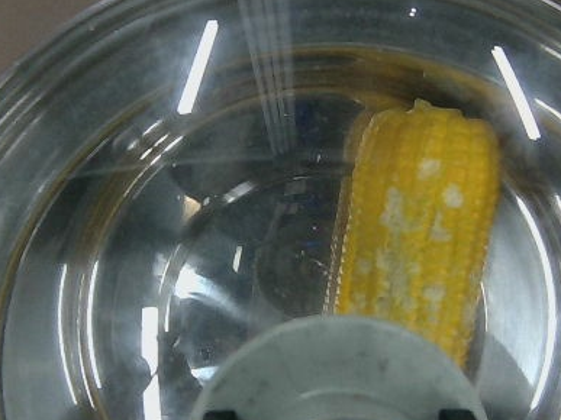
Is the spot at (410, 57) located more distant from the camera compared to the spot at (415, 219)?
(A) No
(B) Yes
A
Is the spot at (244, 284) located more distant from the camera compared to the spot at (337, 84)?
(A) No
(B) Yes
B
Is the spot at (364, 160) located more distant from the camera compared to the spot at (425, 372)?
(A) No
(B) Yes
B
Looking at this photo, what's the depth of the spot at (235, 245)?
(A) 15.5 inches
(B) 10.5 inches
B
